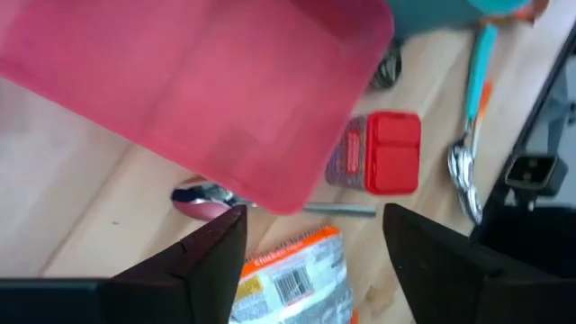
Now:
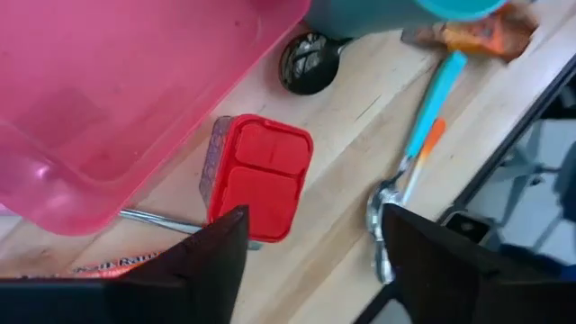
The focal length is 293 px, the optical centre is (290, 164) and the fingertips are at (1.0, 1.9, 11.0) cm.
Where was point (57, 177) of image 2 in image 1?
[245, 188]
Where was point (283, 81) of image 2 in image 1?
[374, 85]
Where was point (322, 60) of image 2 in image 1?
[393, 61]
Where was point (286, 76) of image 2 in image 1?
[376, 79]
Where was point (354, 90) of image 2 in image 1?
[416, 77]
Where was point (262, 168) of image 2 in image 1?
[394, 146]
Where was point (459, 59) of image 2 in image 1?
[492, 31]
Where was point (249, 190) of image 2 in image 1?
[390, 161]
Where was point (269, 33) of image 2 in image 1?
[360, 55]
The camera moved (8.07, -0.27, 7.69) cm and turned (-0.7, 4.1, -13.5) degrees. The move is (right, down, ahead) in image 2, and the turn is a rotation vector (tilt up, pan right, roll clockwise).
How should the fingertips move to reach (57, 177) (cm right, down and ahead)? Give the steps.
Same point in image 1: (245, 188)
Lens distortion: small
Corrected for the turn = (245, 188) rotated by (0.7, -4.1, 13.5) degrees = (219, 171)
Disparity in x = 219 - 57 = 162 px
Pixels from centre = 219 - 290 = -71 px
Depth = (focal length × move right - pixels from centre × move ahead) / disparity = (293 × 8.07 - (-71) × 7.69) / 162 = (2364.51 - (-545.99)) / 162 = 2910.5 / 162 = 18.0 cm
Right of the camera ≈ -14.6 cm
Down from the camera ≈ 0.8 cm
From the fingertips = (right, down, depth) - fingertips = (-14.6, 0.8, 18.0) - (1.0, 1.9, 11.0) = (-15.6, -1.1, 7.0) cm
Between the fingers? no
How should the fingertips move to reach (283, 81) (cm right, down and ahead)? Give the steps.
Same point in image 1: (374, 85)
Lens distortion: small
Corrected for the turn = (374, 85) rotated by (0.7, -4.1, 13.5) degrees = (368, 102)
Disparity in x = 368 - 283 = 85 px
Pixels from centre = 368 - 290 = 78 px
Depth = (focal length × move right - pixels from centre × move ahead) / disparity = (293 × 8.07 - 78 × 7.69) / 85 = (2364.51 - 599.82) / 85 = 1764.69 / 85 = 20.8 cm
Right of the camera = (x - centre x) × depth / focal length = (283 - 290) × 20.8 / 293 = -0.5 cm
Down from the camera = (y - centre y) × depth / focal length = (81 - 164) × 20.8 / 293 = -5.9 cm
From the fingertips = (right, down, depth) - fingertips = (-0.5, -5.9, 20.8) - (1.0, 1.9, 11.0) = (-1.5, -7.8, 9.8) cm
Between the fingers? no
